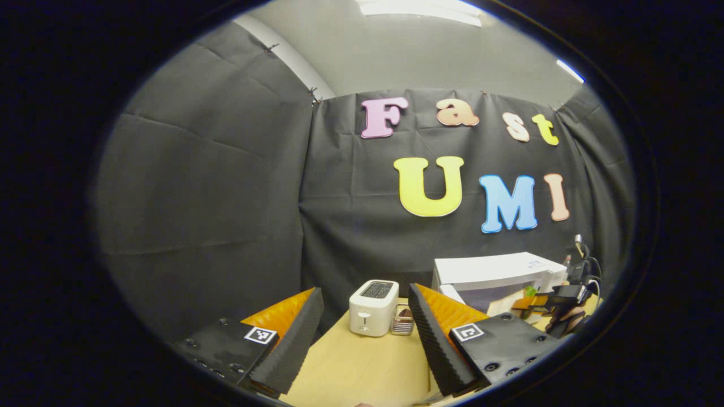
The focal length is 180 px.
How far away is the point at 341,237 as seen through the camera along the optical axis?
2.904 ft

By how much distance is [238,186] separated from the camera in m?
0.565

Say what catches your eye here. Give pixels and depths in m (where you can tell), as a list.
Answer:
- white toaster [373,308]: 0.456 m
- small wire rack [403,325]
- microwave [498,270]: 0.399 m
- wooden table [362,367]

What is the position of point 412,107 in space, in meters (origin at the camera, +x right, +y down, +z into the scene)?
(0.298, -0.686, 0.910)

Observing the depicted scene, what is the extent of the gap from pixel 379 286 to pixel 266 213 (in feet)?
1.853

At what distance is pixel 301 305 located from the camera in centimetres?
10.8

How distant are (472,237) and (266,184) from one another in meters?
0.988

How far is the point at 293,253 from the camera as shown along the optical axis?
0.819 meters

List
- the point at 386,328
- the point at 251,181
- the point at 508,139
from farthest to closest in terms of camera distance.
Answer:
1. the point at 508,139
2. the point at 251,181
3. the point at 386,328

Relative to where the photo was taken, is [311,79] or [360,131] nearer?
[360,131]

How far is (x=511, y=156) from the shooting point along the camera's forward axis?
728 mm

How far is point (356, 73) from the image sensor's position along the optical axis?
1775 mm

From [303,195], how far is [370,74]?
2.125 meters

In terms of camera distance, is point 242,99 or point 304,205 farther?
point 304,205

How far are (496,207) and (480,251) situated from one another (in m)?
0.265

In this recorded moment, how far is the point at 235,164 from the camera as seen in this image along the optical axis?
0.552 m

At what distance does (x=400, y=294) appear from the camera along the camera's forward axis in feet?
2.558

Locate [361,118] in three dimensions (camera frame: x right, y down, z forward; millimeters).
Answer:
(-13, -609, 976)
